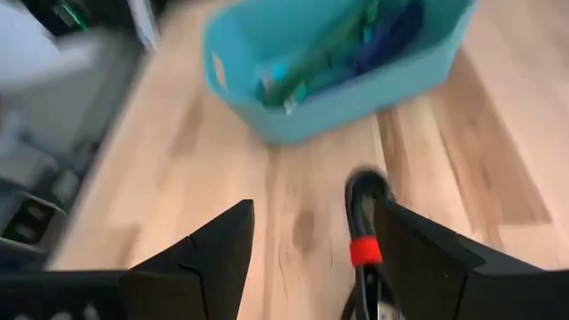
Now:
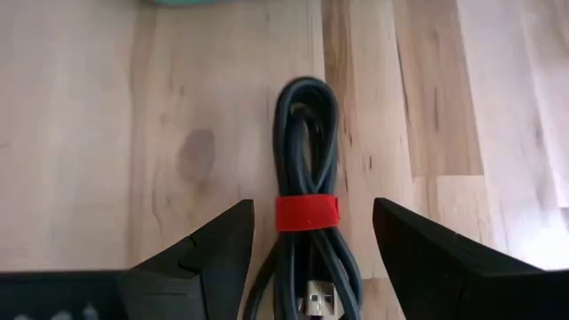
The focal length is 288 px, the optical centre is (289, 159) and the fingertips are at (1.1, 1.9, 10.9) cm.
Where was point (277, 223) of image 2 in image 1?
[351, 262]
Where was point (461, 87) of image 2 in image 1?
[507, 152]
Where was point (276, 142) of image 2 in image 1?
[347, 210]
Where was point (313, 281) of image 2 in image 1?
[381, 303]
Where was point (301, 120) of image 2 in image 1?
[363, 193]
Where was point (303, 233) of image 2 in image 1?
[371, 269]
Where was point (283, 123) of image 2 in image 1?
[350, 197]
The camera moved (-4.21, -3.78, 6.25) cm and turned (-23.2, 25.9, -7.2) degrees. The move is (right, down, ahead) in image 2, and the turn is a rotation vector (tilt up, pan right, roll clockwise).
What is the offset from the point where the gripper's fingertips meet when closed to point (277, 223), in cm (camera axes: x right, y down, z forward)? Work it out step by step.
In image 1: (351, 262)
Lens distortion: small
With the camera's turn undone = (351, 262) rotated by (23.2, -25.9, 7.2) degrees = (212, 139)
Shift in y = 139 − 223 = -84 px
Pixels from centre = 139 − 159 = -20 px
Depth = (focal length × move down − pixels from centre × move ahead) ÷ shift = (288 × (-3.78) − (-20) × 6.25) ÷ (-84) = (-1088.64 − (-125)) ÷ (-84) = -963.64 ÷ (-84) = 11.5 cm
Right of the camera = (x − centre x) × depth ÷ focal length = (277 − 289) × 11.5 ÷ 288 = -0.5 cm
Down from the camera = (y − centre y) × depth ÷ focal length = (223 − 159) × 11.5 ÷ 288 = 2.6 cm
From the fingertips = (right, down, depth) − fingertips = (-0.5, 2.6, 11.5) − (1.1, 1.9, 10.9) = (-1.6, 0.7, 0.6) cm
Between the fingers? yes
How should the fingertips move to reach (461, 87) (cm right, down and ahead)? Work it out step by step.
In image 1: (507, 152)
Lens distortion: small
With the camera's turn undone = (507, 152) rotated by (23.2, -25.9, 7.2) degrees = (360, 57)
Shift in x = 360 − 461 = -101 px
Pixels from centre = 360 − 289 = 71 px
Depth = (focal length × move right − pixels from centre × move ahead) ÷ shift = (288 × (-4.21) − 71 × 6.25) ÷ (-101) = (-1212.48 − 443.75) ÷ (-101) = -1656.23 ÷ (-101) = 16.4 cm
Right of the camera ≈ 10.0 cm
Down from the camera ≈ -4.1 cm
From the fingertips = (right, down, depth) − fingertips = (10.0, -4.1, 16.4) − (1.1, 1.9, 10.9) = (8.9, -6.0, 5.5) cm
Between the fingers? no
